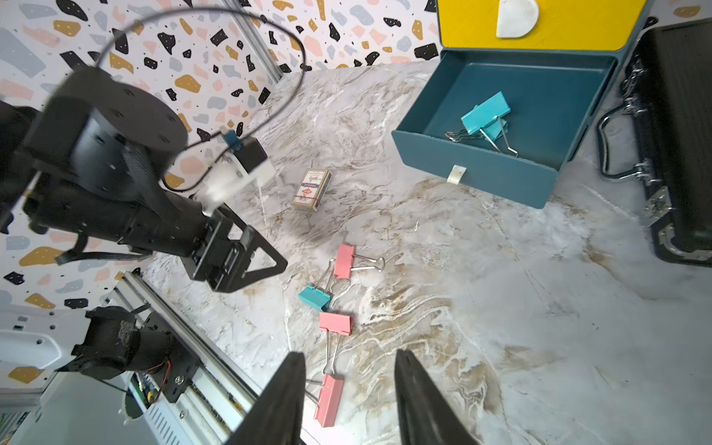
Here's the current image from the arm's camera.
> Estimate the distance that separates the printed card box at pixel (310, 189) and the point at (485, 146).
31 cm
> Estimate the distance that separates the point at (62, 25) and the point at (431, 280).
83 cm
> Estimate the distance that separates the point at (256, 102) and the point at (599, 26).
86 cm
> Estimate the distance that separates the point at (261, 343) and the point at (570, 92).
54 cm
